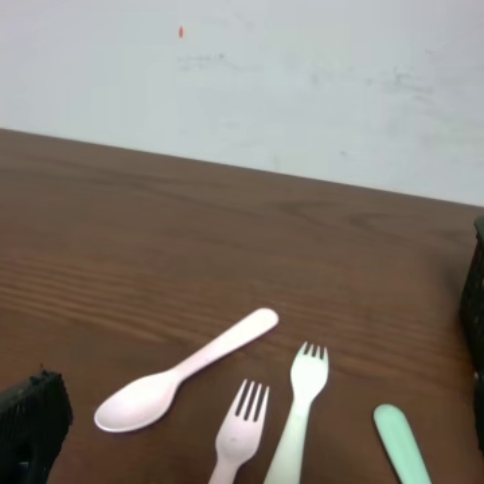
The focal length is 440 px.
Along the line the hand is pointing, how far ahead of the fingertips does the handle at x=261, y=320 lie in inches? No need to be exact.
9 inches
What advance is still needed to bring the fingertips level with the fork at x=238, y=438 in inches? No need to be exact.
5 inches
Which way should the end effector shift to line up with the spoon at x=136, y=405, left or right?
left
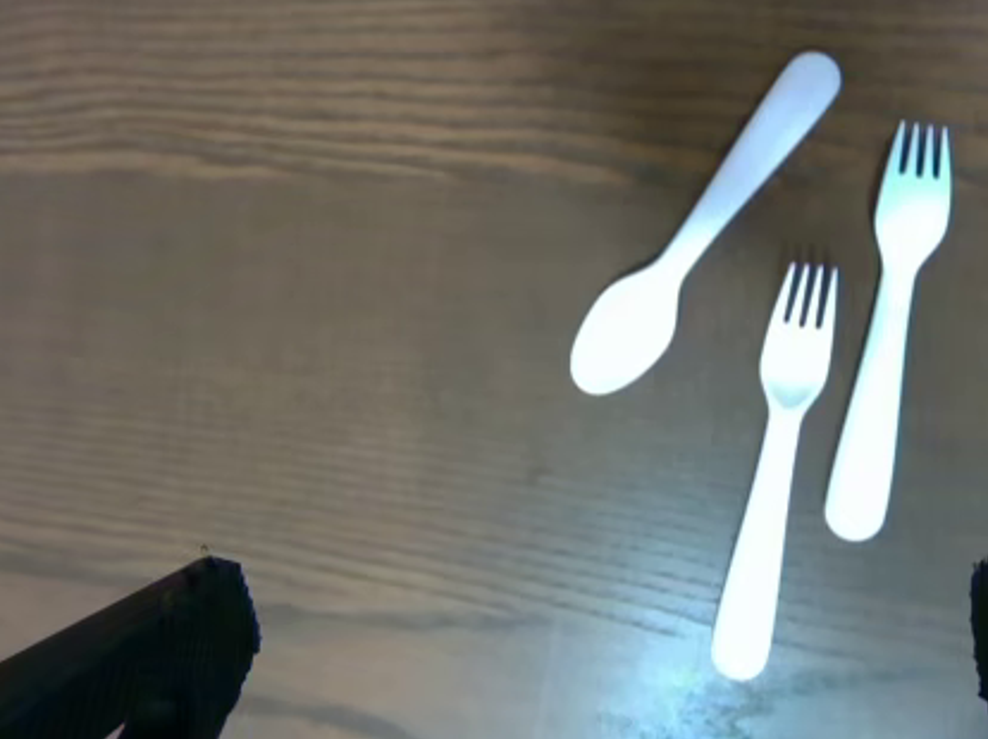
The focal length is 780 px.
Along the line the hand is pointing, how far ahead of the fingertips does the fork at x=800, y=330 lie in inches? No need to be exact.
8 inches
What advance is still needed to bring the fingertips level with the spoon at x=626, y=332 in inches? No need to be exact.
8 inches
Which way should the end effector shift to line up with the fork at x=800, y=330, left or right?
right
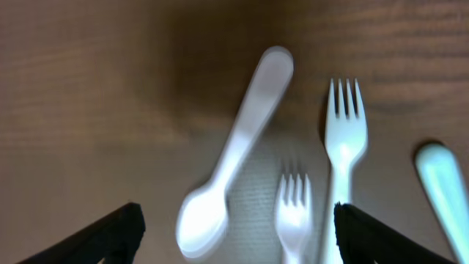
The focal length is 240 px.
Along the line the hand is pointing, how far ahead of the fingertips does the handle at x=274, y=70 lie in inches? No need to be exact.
4 inches
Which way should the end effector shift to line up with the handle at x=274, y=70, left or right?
right
